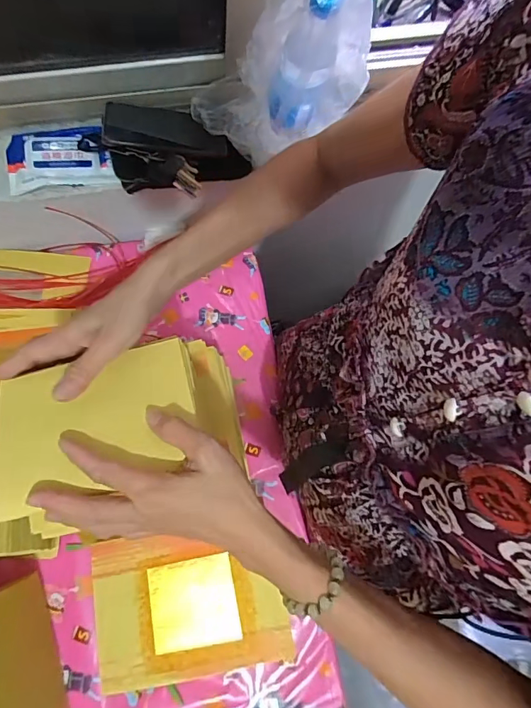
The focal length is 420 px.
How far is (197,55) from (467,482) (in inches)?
21.81

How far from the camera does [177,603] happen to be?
562mm

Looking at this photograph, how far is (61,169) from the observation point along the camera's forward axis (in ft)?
1.749

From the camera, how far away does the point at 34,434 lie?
0.337m

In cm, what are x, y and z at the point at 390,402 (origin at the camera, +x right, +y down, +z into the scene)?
(8.4, 3.1, 31.9)

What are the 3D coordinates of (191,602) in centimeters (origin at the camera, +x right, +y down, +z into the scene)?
(-10.0, 30.4, 56.7)

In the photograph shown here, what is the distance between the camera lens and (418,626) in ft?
1.089

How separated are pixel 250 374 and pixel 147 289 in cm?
32.3

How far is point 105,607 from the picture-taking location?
1.769ft

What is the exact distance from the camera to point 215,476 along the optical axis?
31.4 cm

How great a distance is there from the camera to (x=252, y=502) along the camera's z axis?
12.51 inches

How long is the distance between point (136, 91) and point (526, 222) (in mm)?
525

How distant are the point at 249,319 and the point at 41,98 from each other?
17.11 inches

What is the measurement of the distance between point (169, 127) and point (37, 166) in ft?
0.653

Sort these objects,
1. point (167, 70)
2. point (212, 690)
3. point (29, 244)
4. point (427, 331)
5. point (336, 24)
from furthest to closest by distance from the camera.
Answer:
point (29, 244) > point (212, 690) > point (167, 70) > point (336, 24) > point (427, 331)

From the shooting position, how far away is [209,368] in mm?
513

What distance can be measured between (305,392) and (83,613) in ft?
1.344

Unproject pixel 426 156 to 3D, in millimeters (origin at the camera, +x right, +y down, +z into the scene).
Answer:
(112, -144, 306)

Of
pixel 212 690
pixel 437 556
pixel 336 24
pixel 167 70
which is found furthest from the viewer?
pixel 212 690

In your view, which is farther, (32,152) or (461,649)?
(32,152)

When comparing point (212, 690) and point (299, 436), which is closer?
point (299, 436)

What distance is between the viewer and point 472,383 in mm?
246

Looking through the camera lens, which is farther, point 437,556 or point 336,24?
point 336,24
